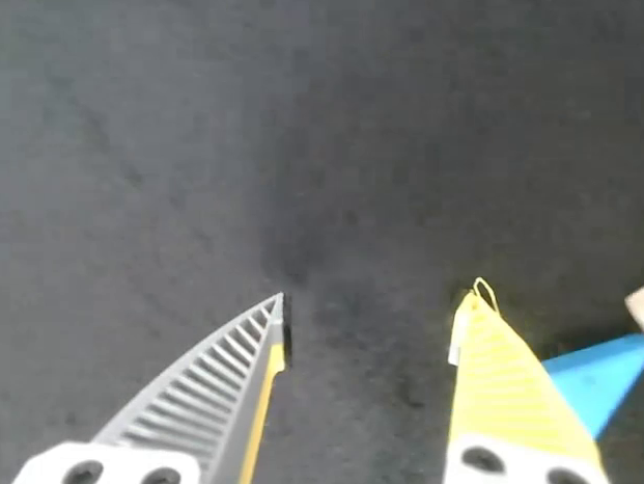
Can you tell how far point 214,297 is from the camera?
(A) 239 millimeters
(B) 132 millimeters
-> (B)
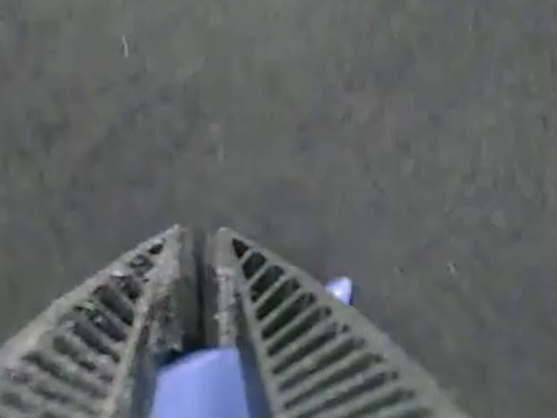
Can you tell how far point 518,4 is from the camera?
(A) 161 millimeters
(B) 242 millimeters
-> (A)
